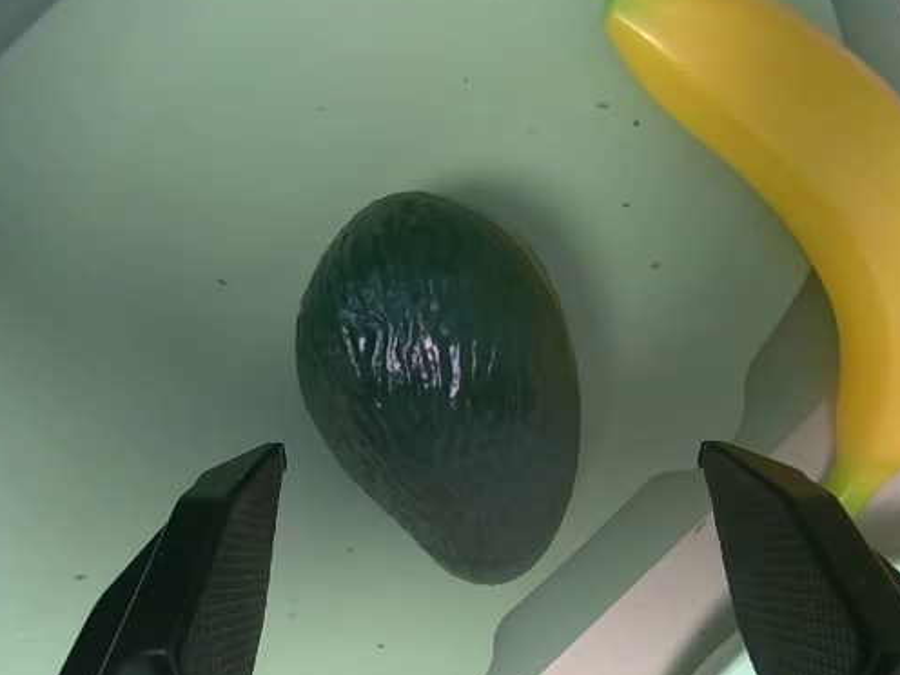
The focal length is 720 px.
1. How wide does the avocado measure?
0.08m
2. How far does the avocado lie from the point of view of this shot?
0.14m
